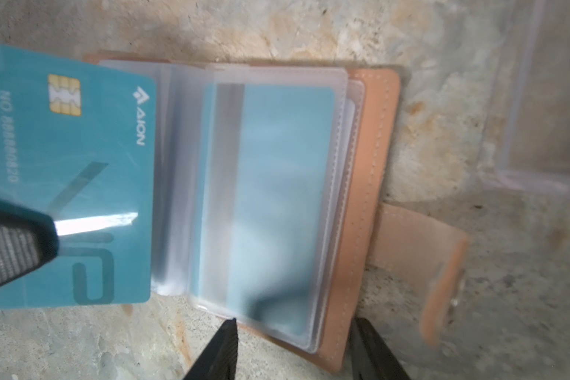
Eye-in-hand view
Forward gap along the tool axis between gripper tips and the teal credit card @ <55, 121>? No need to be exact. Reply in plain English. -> The teal credit card @ <55, 121> is 2 cm ahead.
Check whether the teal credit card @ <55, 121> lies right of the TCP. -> nope
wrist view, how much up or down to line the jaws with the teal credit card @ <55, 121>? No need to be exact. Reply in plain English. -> Nudge it 7 cm up.
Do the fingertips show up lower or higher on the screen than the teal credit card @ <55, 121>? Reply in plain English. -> In the image, the fingertips appear lower than the teal credit card @ <55, 121>.
